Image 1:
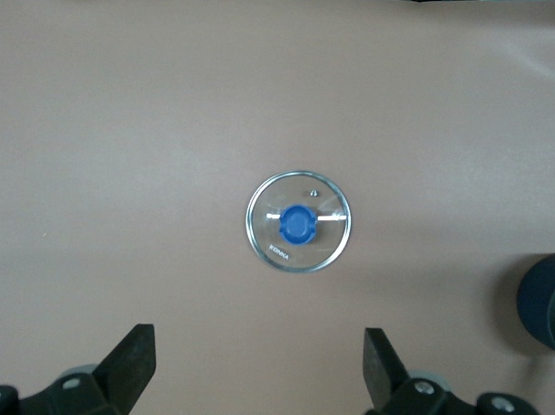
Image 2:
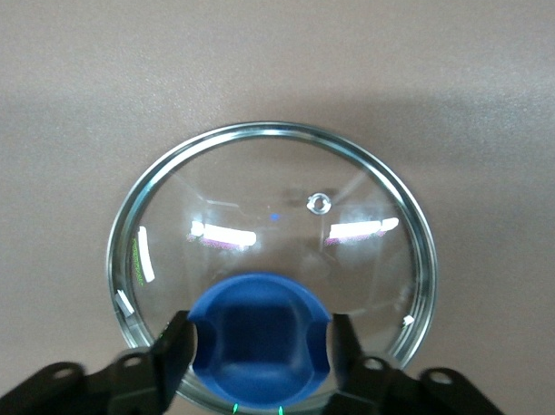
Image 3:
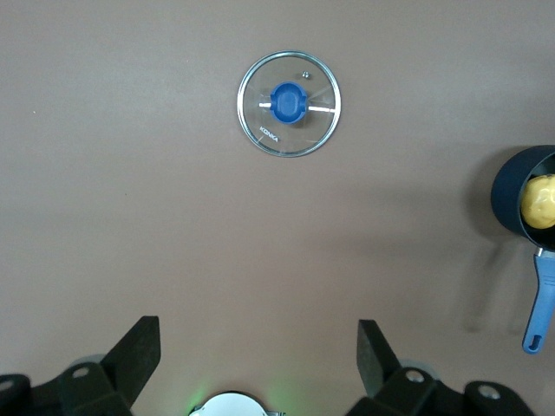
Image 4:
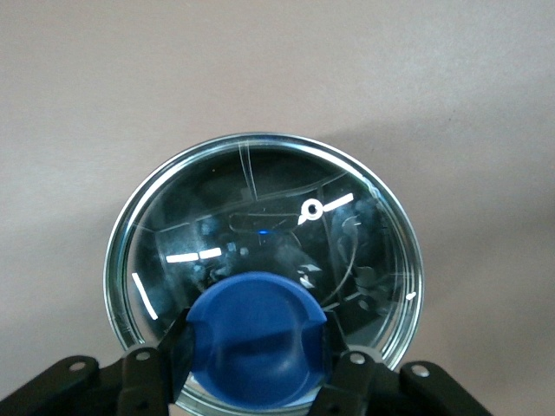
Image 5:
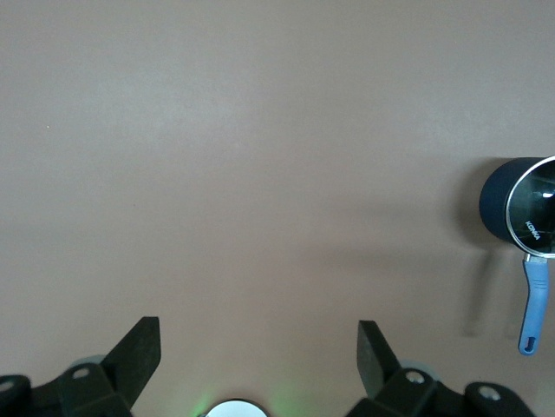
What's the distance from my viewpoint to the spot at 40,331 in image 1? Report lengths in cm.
63.0
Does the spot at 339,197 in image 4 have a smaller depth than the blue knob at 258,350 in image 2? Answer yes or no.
No.
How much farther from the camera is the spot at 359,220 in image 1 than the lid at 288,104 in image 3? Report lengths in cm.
7.7
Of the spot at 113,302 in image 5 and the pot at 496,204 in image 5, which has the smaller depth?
pot at 496,204 in image 5
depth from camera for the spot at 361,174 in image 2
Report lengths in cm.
17.6
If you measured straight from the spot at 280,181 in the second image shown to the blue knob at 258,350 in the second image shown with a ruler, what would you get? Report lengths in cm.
8.1
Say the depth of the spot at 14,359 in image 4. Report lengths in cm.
31.5
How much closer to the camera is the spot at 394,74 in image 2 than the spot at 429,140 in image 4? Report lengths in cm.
11.1
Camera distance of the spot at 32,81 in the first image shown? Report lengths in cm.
61.8
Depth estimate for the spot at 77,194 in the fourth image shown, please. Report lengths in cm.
28.6
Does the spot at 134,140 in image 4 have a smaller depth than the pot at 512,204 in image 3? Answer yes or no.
Yes.
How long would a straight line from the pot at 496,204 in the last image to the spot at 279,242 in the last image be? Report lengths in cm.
38.7
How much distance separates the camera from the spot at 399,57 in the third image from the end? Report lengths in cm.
54.6
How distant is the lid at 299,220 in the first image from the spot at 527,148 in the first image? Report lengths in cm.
39.2
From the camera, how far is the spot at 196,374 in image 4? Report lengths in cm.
13.6
